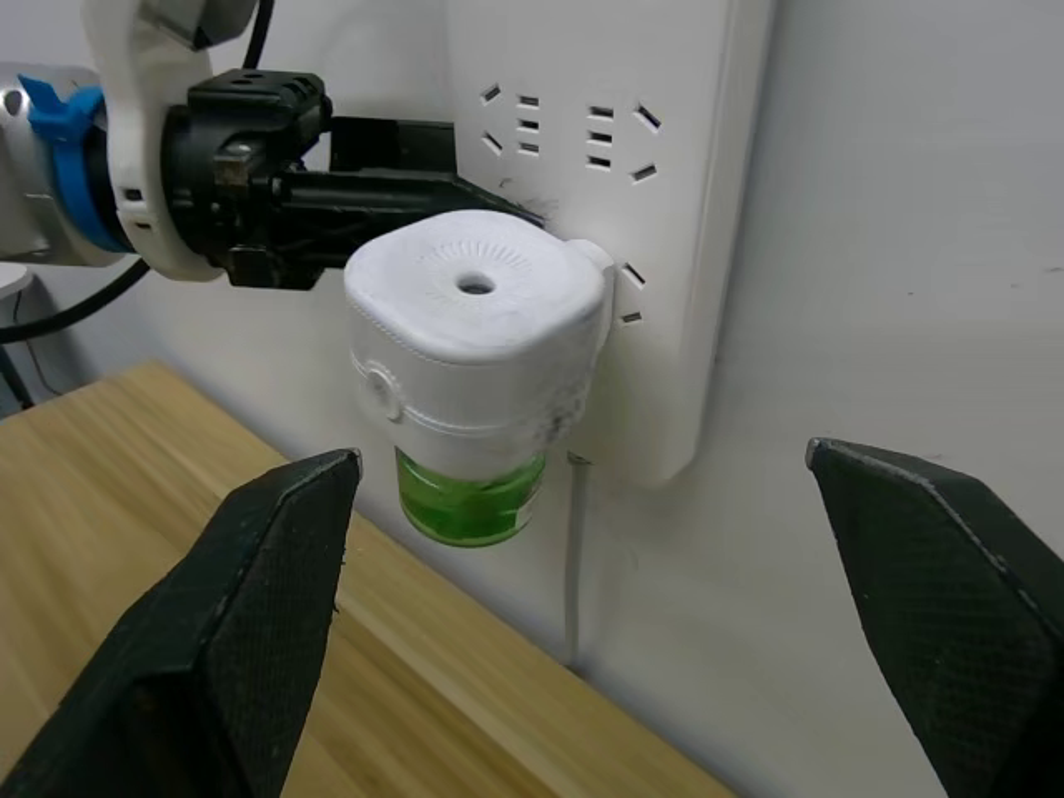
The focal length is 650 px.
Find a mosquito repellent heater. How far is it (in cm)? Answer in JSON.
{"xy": [472, 341], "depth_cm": 11.9}
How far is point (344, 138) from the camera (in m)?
0.209
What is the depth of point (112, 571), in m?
0.413
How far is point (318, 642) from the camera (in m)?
0.085
